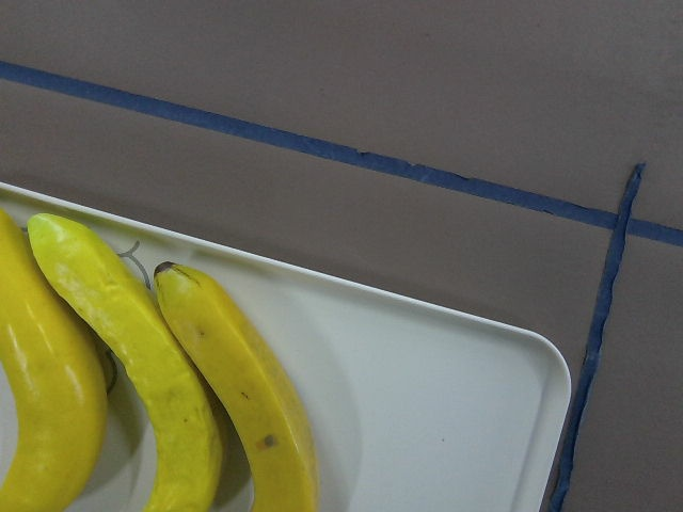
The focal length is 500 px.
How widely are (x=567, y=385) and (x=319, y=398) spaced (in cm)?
14.5

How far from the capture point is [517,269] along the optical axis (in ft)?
0.983

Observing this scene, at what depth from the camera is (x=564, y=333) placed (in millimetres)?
301

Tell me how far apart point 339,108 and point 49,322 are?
0.197m

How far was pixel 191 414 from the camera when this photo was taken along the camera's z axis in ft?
0.857

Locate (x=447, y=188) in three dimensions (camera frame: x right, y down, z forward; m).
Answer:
(0.063, -0.042, 0.298)

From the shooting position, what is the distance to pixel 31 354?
251 millimetres

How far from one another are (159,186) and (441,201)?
0.546ft

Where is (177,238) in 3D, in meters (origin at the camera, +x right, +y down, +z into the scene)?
(-0.094, -0.012, 0.284)

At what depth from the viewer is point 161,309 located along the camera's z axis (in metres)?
0.263

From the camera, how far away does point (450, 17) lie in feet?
0.976

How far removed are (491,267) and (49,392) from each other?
0.252 metres

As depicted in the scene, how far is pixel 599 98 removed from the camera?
301 mm

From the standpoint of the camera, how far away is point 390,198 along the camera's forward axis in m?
0.296

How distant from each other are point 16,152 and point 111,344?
0.129m

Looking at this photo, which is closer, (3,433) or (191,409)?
(191,409)

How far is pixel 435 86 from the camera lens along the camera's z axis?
29.7 centimetres

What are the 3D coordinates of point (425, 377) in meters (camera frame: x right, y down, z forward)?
(0.050, 0.070, 0.295)

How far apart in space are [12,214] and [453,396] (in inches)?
10.91

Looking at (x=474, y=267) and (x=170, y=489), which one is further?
(x=474, y=267)
